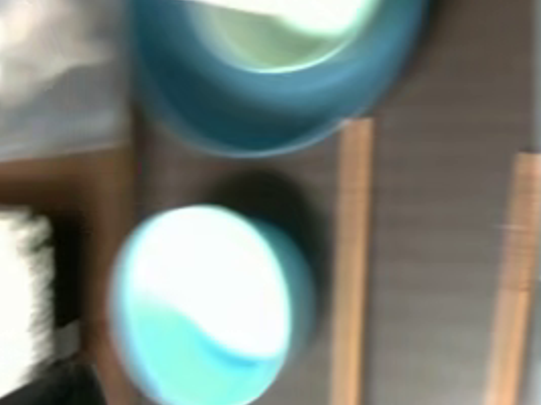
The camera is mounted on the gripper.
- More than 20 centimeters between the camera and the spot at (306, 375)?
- Yep.
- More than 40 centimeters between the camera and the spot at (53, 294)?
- Yep.
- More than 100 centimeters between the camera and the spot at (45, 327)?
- Nope.
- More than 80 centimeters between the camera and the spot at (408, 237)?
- Nope.
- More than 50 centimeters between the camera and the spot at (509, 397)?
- Nope.
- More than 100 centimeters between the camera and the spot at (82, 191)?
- Nope.
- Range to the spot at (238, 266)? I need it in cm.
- 43.9 centimeters.
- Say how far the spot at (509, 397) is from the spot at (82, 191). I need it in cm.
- 34.2 centimeters.
